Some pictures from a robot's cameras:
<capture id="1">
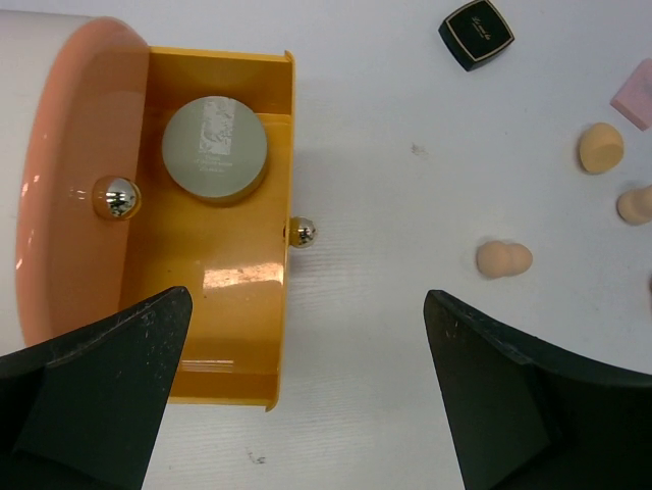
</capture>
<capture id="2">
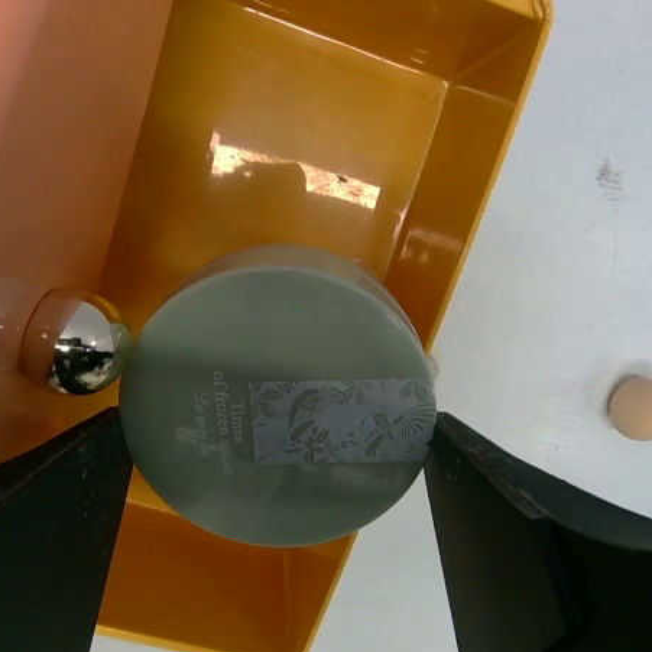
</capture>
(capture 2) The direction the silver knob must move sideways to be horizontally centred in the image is right.
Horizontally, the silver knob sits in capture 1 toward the left.
